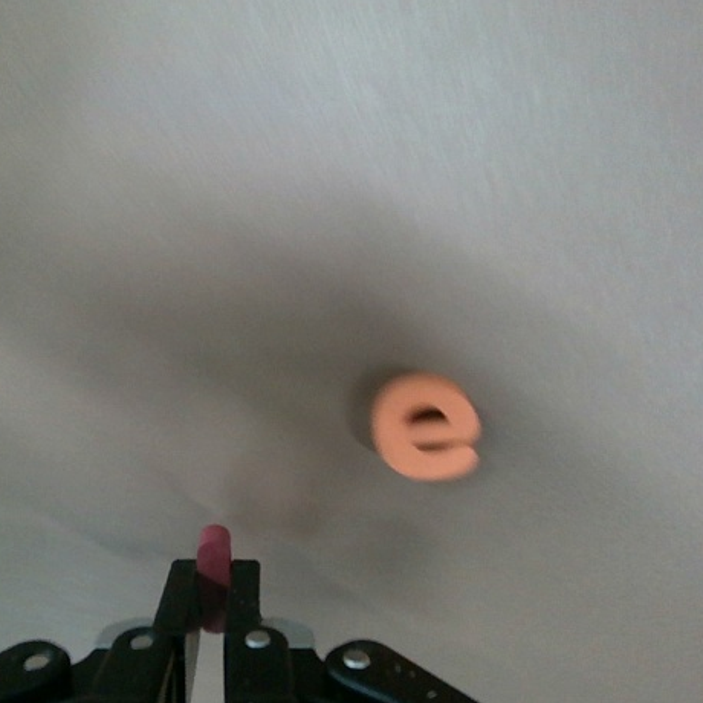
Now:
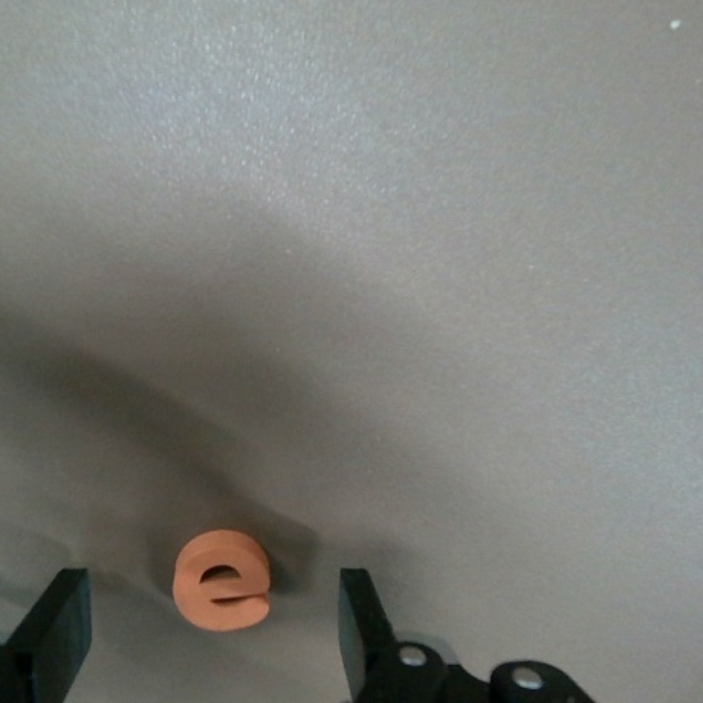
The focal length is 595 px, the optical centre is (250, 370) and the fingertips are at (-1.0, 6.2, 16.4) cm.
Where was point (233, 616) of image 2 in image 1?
[442, 465]
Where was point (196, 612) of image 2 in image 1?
[402, 460]
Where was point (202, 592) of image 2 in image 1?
[406, 437]
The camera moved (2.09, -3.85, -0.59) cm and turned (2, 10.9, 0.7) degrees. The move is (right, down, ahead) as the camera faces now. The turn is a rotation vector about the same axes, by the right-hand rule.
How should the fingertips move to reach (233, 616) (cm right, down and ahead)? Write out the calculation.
In image 1: (442, 465)
Lens distortion: small
With the camera's turn undone = (442, 465) rotated by (-2, -10.9, -0.7) degrees = (325, 480)
Parallax in y = 480 - 616 = -136 px
Pixels from centre = 480 - 370 = 110 px
Depth = (focal length · move down - pixels from centre · move ahead) / parallax = (595 · (-3.85) - 110 · (-0.59)) / (-136) = (-2290.75 - (-64.9)) / (-136) = -2225.85 / (-136) = 16.4 cm
Right of the camera = (x - centre x) · depth / focal length = (233 - 250) · 16.4 / 595 = -0.5 cm
Down from the camera = (y - centre y) · depth / focal length = (616 - 370) · 16.4 / 595 = 6.8 cm
Offset = (right, down, depth) - fingertips = (-0.5, 6.8, 16.4) - (-1.0, 6.2, 16.4) = (0.5, 0.6, 0.0) cm
Would the fingertips close on that exact spot? yes
